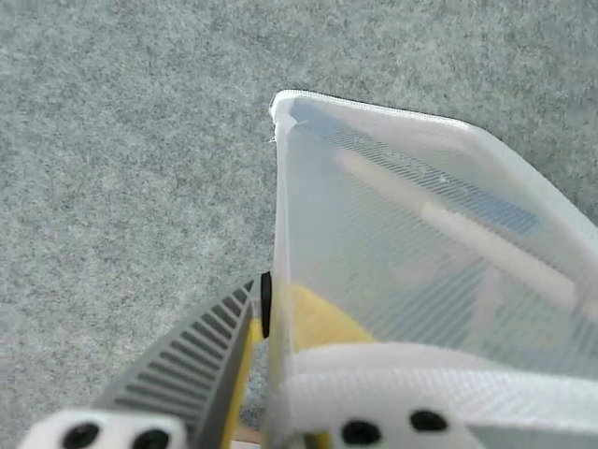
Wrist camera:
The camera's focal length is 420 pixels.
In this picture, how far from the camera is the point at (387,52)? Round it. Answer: 0.26 meters.
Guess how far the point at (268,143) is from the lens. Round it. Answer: 0.26 meters.
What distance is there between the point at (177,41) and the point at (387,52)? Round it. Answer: 0.12 meters.
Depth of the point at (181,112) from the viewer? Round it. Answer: 0.25 meters.
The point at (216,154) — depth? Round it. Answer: 0.26 meters.
